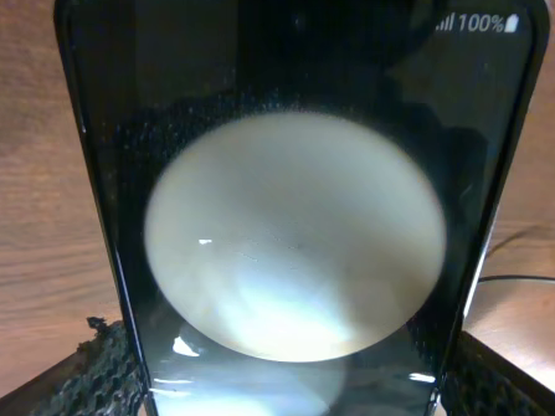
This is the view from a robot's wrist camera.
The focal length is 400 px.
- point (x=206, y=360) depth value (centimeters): 9
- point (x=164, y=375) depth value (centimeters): 9
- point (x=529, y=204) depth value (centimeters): 32
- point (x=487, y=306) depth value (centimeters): 38
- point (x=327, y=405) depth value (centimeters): 10
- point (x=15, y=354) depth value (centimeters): 20
